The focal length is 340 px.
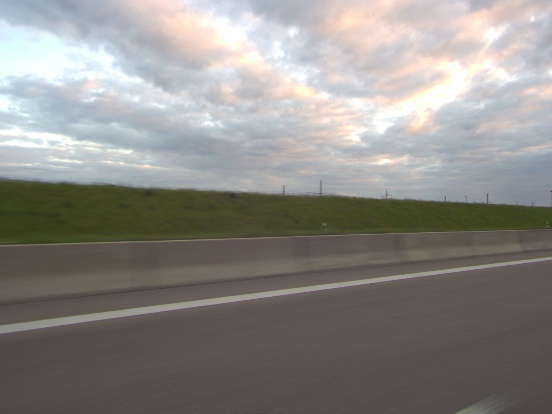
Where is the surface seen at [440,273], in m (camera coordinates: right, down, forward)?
(3.87, 1.51, 8.15)

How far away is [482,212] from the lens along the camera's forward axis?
58508 mm

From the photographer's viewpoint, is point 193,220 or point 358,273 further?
point 193,220

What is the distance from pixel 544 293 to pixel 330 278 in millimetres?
3932

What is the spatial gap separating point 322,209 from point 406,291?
3306 centimetres

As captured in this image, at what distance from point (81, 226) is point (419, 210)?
42.6 meters

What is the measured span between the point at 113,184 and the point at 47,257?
2720 cm

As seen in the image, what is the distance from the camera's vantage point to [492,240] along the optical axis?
12526 millimetres

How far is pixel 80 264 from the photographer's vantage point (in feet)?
17.8

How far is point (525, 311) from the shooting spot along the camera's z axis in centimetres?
533

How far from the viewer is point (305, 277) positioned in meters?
7.21

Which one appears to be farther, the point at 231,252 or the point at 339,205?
the point at 339,205

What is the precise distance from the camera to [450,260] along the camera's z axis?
1026 centimetres

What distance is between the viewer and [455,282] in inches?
282

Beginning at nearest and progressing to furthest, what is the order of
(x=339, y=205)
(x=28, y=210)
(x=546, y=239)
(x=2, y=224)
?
(x=546, y=239) < (x=2, y=224) < (x=28, y=210) < (x=339, y=205)

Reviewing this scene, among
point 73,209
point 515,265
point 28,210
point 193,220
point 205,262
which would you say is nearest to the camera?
point 205,262

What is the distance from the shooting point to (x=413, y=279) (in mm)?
7437

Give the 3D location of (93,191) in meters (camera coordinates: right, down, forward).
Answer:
(-15.33, -1.24, 27.94)

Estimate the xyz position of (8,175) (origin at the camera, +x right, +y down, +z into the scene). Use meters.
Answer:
(-21.14, -2.40, 26.12)

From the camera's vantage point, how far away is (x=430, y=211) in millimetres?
50353

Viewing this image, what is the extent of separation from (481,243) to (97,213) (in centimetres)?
2493

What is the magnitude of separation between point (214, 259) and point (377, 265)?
4428 millimetres
